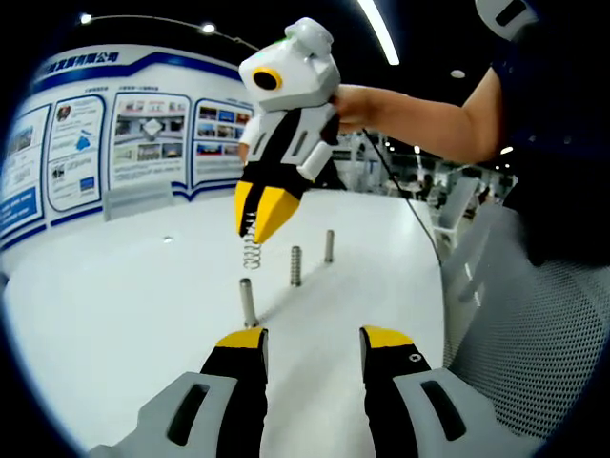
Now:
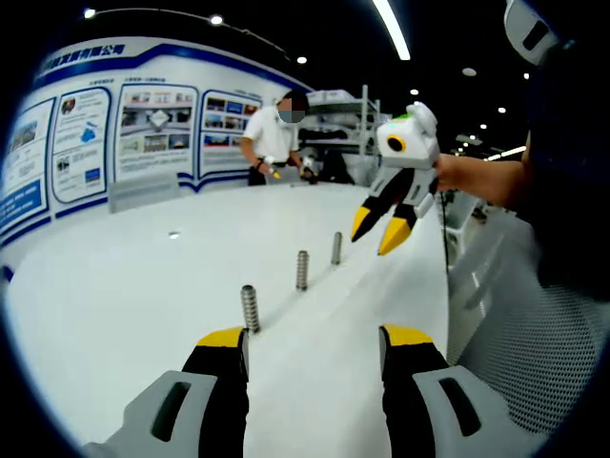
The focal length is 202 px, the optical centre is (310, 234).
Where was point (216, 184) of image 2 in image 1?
[209, 193]
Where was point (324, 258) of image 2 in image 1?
[317, 255]
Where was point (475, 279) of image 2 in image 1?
[467, 270]
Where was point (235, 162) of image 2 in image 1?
[228, 171]
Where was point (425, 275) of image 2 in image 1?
[418, 269]
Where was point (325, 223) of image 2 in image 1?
[317, 224]
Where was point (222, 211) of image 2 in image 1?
[216, 217]
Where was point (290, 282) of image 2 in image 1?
[284, 279]
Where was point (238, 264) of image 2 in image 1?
[233, 265]
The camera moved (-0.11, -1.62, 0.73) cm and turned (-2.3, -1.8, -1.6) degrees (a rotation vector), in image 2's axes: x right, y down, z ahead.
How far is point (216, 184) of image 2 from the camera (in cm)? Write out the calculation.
In image 1: (209, 193)
Lens distortion: too large to triangulate
Depth by eye ≈ 219.4 cm
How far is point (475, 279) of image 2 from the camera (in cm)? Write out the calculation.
In image 1: (467, 270)
Lens distortion: too large to triangulate
Depth by eye ≈ 25.0 cm
